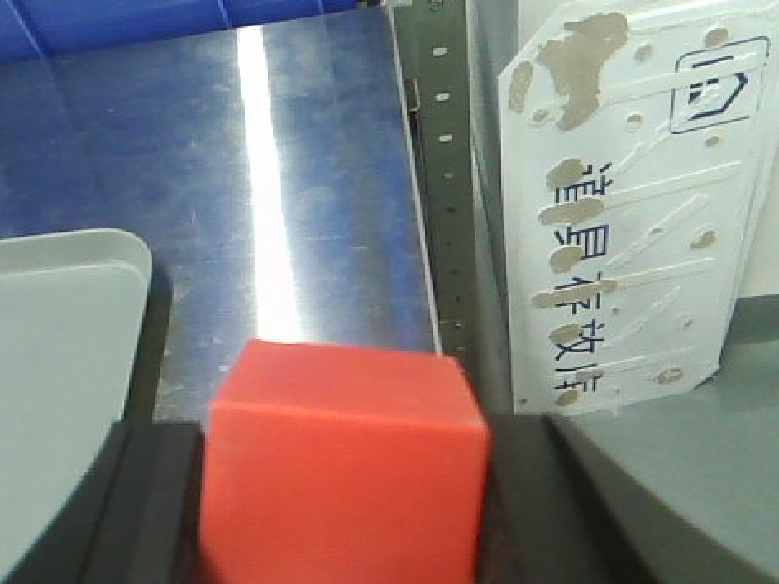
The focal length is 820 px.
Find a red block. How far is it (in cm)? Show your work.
Position in the image: (344, 457)
Edges: (204, 495), (477, 522)
Span in the image = √((477 - 204)² + (522 - 495)²) = 274 px
Real span ≈ 3.2 cm
Distance from the camera = focal length · real span / span in the image = 820 · 3.2 / 274 = 9.6 cm
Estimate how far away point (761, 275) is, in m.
1.06
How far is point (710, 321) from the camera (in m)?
1.07
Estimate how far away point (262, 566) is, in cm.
9.8
